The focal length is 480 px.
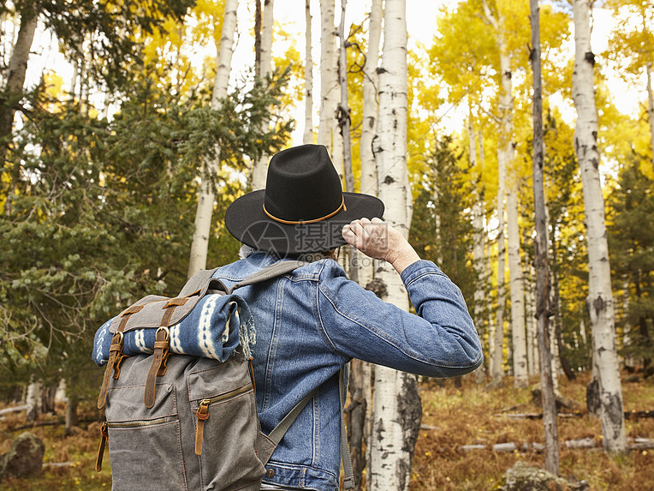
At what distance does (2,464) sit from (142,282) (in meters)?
4.12

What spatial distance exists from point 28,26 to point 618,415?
904 centimetres

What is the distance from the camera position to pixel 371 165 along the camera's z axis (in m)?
7.66

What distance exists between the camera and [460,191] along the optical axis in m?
14.2

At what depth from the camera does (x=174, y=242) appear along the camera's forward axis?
533 centimetres

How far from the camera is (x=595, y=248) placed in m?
6.42

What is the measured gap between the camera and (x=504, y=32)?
40.8 feet

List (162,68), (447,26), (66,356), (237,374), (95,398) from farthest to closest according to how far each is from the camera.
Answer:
(447,26) > (162,68) > (95,398) > (66,356) > (237,374)

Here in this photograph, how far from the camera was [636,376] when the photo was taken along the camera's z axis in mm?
14169

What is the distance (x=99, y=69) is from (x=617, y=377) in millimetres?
7532

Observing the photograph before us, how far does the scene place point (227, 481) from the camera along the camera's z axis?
3.85 ft

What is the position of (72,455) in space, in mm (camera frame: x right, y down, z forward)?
(-4267, 3513, 7950)

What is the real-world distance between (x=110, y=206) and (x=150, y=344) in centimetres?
434

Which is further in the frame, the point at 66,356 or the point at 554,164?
the point at 554,164

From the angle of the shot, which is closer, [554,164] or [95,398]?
[95,398]

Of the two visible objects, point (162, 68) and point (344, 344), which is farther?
point (162, 68)

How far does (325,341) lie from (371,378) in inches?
237

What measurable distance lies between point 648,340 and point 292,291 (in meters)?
18.3

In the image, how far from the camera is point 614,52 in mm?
11547

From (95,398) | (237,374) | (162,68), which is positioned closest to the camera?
(237,374)

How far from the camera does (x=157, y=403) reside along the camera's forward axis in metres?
1.20

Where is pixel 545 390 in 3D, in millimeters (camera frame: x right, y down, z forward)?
(2366, 1567, 5281)

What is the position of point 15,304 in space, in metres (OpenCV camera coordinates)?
(-3.09, 0.59, 4.70)
